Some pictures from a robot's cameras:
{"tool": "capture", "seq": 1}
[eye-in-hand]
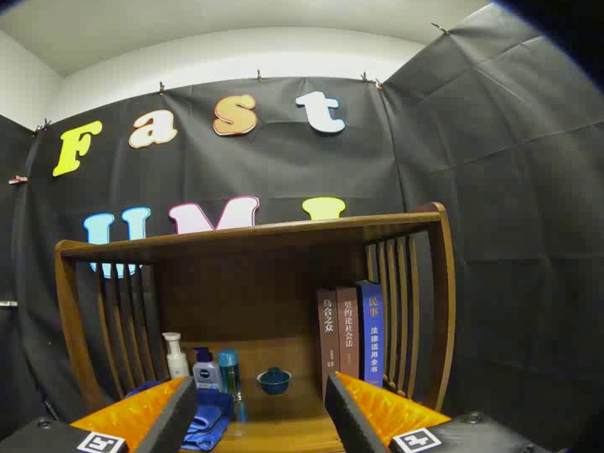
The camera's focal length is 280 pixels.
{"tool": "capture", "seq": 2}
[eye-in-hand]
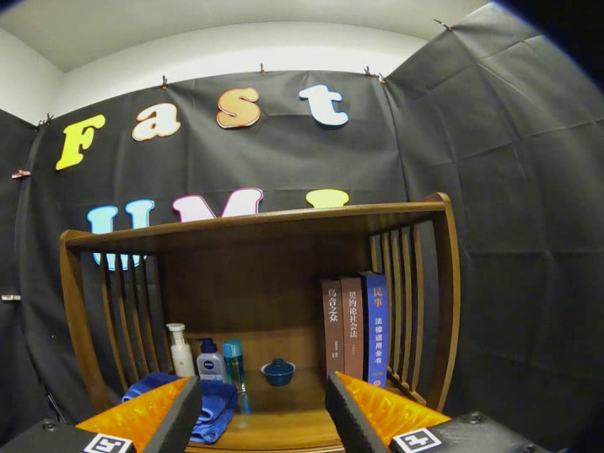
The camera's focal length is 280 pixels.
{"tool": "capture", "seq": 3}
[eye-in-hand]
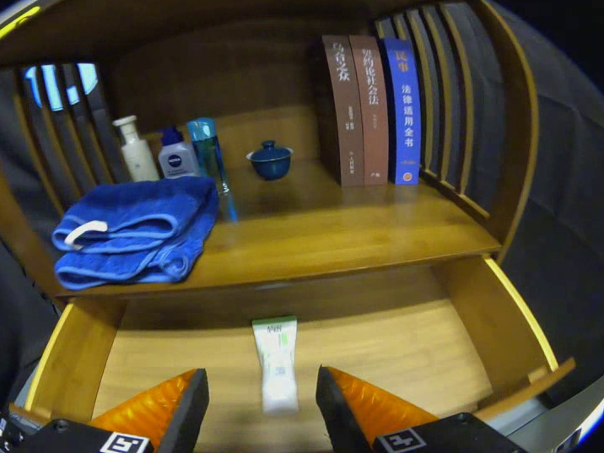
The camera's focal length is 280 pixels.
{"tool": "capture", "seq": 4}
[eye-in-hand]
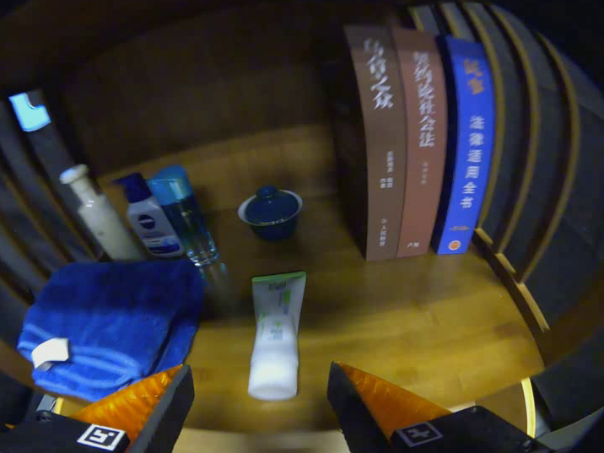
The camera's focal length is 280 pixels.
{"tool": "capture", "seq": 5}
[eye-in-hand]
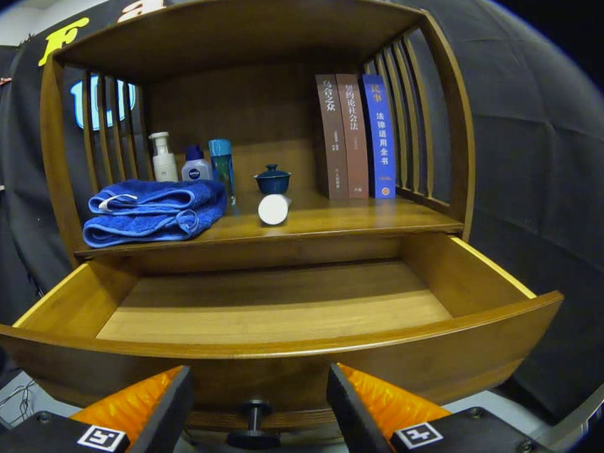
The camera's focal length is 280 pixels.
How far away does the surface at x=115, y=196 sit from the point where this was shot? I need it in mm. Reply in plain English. The surface at x=115, y=196 appears at a camera distance of 309 millimetres.
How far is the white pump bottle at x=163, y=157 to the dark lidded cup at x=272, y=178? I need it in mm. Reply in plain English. The 3D distance between the white pump bottle at x=163, y=157 and the dark lidded cup at x=272, y=178 comes to 215 millimetres.
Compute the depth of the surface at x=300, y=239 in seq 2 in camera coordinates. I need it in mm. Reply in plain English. The estimated depth of the surface at x=300, y=239 in seq 2 from the camera is 671 millimetres.
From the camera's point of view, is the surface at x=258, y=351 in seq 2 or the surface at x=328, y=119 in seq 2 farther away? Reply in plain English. Of the surface at x=328, y=119 in seq 2 and the surface at x=258, y=351 in seq 2, the one with the larger depth is the surface at x=328, y=119 in seq 2.
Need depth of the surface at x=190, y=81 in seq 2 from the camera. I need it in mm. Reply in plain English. The camera's distance to the surface at x=190, y=81 in seq 2 comes out to 1115 millimetres.
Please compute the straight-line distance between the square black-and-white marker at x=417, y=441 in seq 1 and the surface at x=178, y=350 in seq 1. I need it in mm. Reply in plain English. Measured in 3D, the distance from the square black-and-white marker at x=417, y=441 in seq 1 to the surface at x=178, y=350 in seq 1 is 558 millimetres.
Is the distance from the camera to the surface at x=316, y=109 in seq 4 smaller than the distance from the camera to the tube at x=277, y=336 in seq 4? no
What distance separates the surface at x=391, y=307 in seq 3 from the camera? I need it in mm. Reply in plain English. The surface at x=391, y=307 in seq 3 is at a depth of 341 millimetres.
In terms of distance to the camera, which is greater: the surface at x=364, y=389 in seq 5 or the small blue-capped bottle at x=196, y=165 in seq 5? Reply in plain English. Of the surface at x=364, y=389 in seq 5 and the small blue-capped bottle at x=196, y=165 in seq 5, the camera is farther from the small blue-capped bottle at x=196, y=165 in seq 5.
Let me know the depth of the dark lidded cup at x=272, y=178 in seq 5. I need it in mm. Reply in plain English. The distance from the camera to the dark lidded cup at x=272, y=178 in seq 5 is 508 millimetres.
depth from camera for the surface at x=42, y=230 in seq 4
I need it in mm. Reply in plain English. The picture puts the surface at x=42, y=230 in seq 4 at a depth of 230 millimetres.
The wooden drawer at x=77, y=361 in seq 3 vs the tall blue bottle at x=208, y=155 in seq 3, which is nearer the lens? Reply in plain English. Between the wooden drawer at x=77, y=361 in seq 3 and the tall blue bottle at x=208, y=155 in seq 3, the one more in the foreground is the wooden drawer.
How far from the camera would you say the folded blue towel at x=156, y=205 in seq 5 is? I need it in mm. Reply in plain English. The camera is separated from the folded blue towel at x=156, y=205 in seq 5 by 315 millimetres.
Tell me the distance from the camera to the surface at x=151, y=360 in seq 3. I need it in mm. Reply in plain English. Measured from the camera, the surface at x=151, y=360 in seq 3 is 269 millimetres away.
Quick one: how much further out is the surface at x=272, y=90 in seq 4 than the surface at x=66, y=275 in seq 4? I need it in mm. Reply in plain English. The camera's distance to the surface at x=272, y=90 in seq 4 is greater than its distance to the surface at x=66, y=275 in seq 4 by 103 millimetres.
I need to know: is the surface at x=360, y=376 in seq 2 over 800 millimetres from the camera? no
